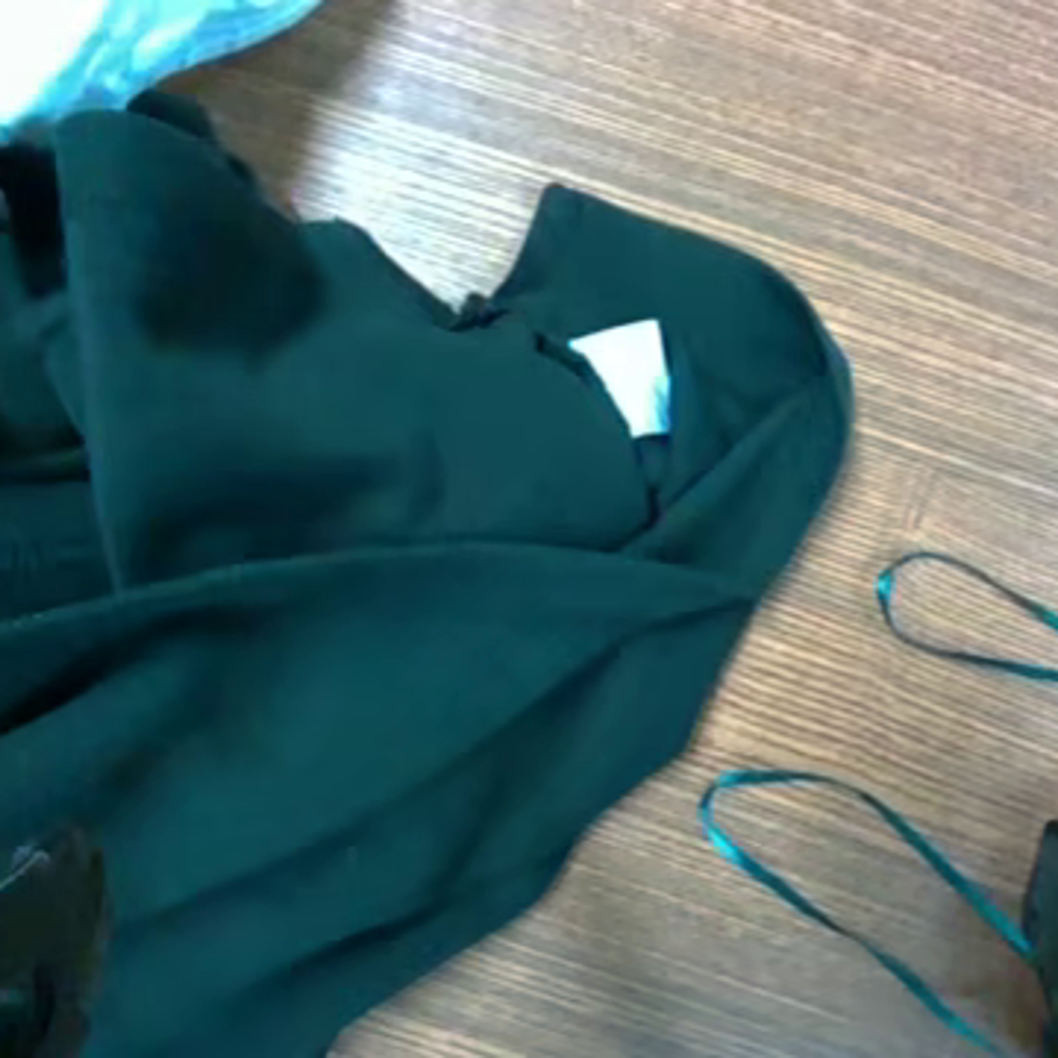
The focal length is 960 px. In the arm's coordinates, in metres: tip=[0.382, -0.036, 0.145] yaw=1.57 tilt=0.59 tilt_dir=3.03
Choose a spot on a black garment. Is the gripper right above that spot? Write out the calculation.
Black garment: at (224, 592)
Going straight down, the gripper lands at: (523, 746)
Error right in the picture ≈ -0.056 m
Error up in the picture ≈ 0.031 m
Picture right, in the arm's axes = (cos(yaw), sin(yaw)) = (cos(1.57), sin(1.57)) = (0.001, 1.000)
Picture up, in the arm's axes = (-sin(yaw), cos(yaw)) = (-1.000, 0.001)
Move = error right × picture right + error up × picture up = -0.056 × (0.001, 1.000) + 0.031 × (-1.000, 0.001) = (-0.031, -0.056) m
Target = tip + move = (0.382, -0.036) + (-0.031, -0.056) = (0.351, -0.092) m
Distance to move = √((-0.031)² + (-0.056)²) = 0.064 m
Lined up (within 0.02 m)? 0.064 ≥ 0.02, so no
